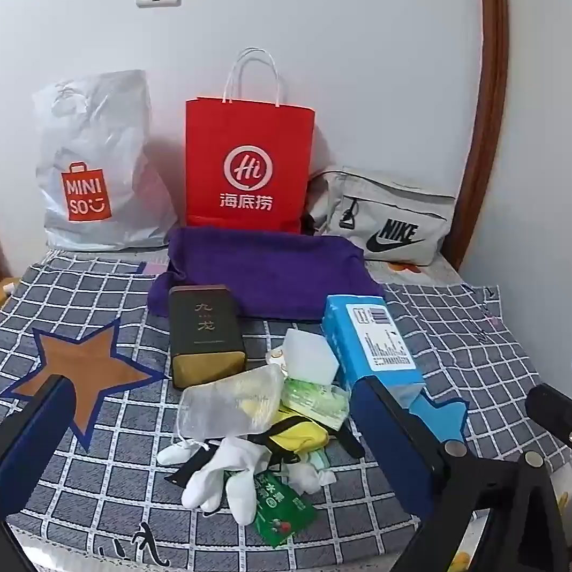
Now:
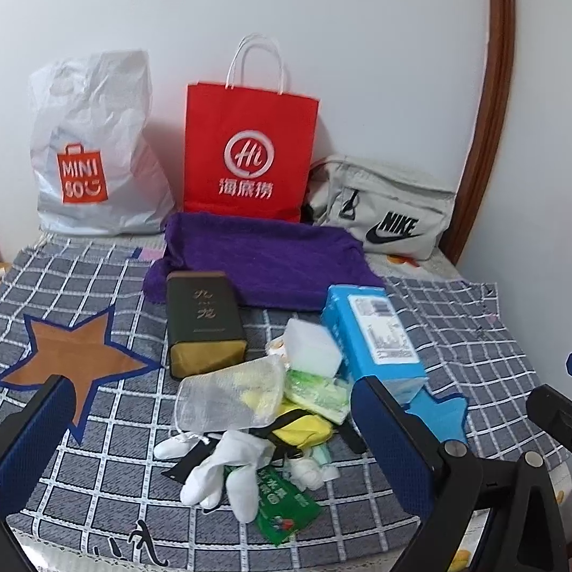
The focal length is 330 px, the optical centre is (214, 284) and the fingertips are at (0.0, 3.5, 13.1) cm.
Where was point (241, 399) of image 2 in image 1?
[240, 407]
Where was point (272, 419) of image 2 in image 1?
[268, 425]
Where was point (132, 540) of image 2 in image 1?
[135, 541]
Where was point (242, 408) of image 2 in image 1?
[240, 416]
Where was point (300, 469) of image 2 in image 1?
[298, 474]
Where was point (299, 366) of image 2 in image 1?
[296, 374]
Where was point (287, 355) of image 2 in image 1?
[285, 364]
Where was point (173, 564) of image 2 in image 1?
[174, 564]
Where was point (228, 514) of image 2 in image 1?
[228, 517]
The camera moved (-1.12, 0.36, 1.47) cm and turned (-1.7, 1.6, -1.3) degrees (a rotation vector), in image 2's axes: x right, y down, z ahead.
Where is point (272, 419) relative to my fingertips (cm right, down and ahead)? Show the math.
Match in image 1: (268, 425)
Lens distortion: large, but it mostly cancels out here
Corrected for the turn = (268, 425) rotated by (1.7, -1.6, 1.3) degrees = (255, 414)
Disparity in x = 255 − 272 = -17 px
Pixels from centre = 255 − 214 = 41 px
Depth = (focal length × move right − pixels from centre × move ahead) ÷ disparity = (330 × (-1.12) − 41 × 1.47) ÷ (-17) = (-369.6 − 60.27) ÷ (-17) = -429.87 ÷ (-17) = 25.3 cm
Right of the camera ≈ 4.8 cm
Down from the camera ≈ 11.1 cm
Offset = (right, down, depth) − fingertips = (4.8, 11.1, 25.3) − (0.0, 3.5, 13.1) = (4.8, 7.6, 12.2) cm
Between the fingers? no
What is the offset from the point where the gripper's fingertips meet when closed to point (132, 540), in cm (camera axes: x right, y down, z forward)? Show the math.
Match in image 1: (135, 541)
Lens distortion: too large to triangulate
Depth ≈ 19.9 cm
Right of the camera ≈ -6.5 cm
Down from the camera ≈ 20.5 cm
Offset = (right, down, depth) − fingertips = (-6.5, 20.5, 19.9) − (0.0, 3.5, 13.1) = (-6.5, 17.0, 6.8) cm
Between the fingers? no
